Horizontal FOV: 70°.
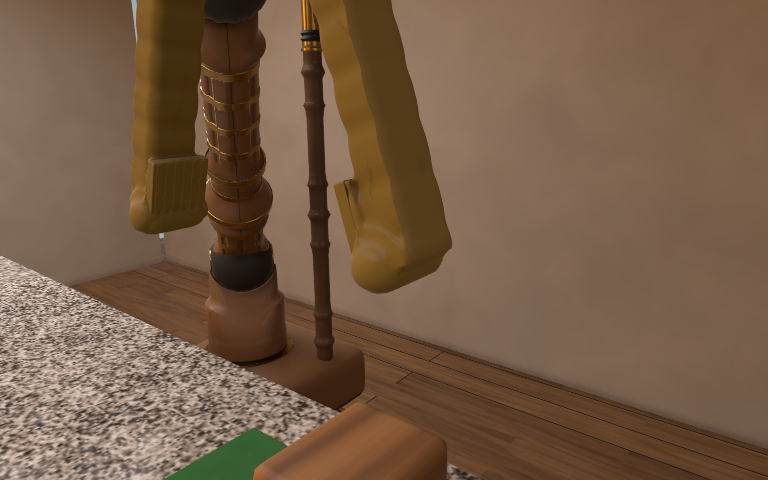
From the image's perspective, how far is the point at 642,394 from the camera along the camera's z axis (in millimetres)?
2312

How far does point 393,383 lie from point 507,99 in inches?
54.78

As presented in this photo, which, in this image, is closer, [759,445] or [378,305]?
[759,445]

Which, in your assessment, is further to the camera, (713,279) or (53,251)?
(53,251)

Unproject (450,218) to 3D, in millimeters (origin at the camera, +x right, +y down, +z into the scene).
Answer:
(331, -107, 2731)

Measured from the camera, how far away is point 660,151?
6.818 feet

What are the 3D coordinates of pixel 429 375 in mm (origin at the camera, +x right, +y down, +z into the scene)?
(219, 651, 2632)

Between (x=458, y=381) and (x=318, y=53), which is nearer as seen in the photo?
(x=318, y=53)

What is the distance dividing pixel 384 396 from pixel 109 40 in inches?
127.70

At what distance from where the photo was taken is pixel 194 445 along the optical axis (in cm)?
65.3

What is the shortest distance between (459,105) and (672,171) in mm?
964

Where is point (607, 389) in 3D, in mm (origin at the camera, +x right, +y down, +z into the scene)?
(980, 656, 2404)

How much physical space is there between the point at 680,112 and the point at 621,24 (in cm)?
40.0

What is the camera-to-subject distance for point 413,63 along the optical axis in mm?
2679

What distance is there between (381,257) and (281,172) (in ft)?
10.98

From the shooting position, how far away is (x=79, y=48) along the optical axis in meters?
3.77

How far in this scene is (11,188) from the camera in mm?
3578

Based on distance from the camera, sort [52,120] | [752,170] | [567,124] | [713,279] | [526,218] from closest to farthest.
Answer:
[752,170], [713,279], [567,124], [526,218], [52,120]

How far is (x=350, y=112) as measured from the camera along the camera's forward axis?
192 mm

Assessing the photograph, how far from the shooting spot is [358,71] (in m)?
0.19

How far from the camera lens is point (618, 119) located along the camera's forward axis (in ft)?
7.05

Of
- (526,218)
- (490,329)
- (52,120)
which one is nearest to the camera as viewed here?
(526,218)

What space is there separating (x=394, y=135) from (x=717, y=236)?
86.54 inches
